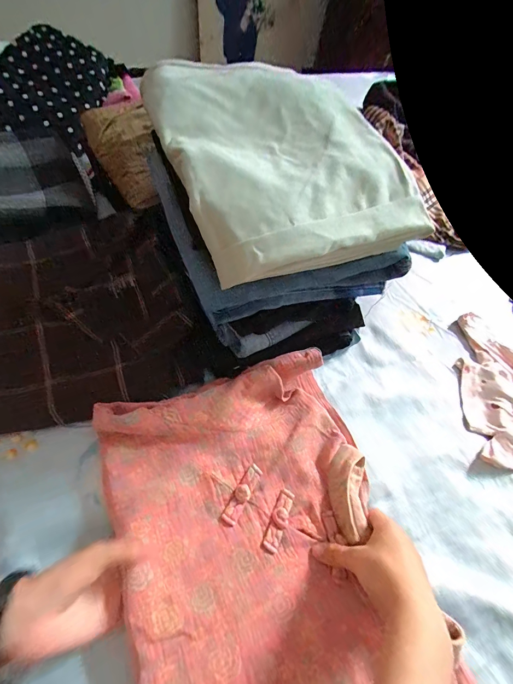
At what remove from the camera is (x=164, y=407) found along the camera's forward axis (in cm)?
35.5

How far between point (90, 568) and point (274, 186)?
0.363 meters

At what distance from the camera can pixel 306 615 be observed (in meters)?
0.298

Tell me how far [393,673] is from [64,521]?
324 millimetres

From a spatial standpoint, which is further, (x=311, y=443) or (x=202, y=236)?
(x=311, y=443)

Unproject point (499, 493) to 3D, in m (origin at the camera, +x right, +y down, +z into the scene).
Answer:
(0.313, 0.195, 0.402)

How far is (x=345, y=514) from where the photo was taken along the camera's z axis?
337mm

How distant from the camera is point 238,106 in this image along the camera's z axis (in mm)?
307

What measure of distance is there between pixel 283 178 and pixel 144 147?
296 millimetres

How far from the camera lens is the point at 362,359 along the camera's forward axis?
0.475 meters

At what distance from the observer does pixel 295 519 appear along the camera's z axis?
34.4 cm

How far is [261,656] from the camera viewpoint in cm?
27.8

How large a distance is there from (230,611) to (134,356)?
0.381 meters

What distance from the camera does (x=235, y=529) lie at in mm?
328

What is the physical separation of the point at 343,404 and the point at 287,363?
0.350 ft

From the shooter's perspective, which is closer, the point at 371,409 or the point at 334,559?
the point at 334,559

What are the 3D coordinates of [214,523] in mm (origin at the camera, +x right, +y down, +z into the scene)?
(-45, 194, 333)

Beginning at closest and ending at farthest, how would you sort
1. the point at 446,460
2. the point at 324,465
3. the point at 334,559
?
the point at 334,559
the point at 324,465
the point at 446,460

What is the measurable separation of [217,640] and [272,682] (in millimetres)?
57

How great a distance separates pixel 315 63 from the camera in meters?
1.791

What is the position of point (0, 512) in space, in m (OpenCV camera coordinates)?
(-0.276, 0.183, 0.335)

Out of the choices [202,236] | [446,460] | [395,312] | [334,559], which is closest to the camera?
[202,236]

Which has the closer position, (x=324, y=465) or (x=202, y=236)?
(x=202, y=236)
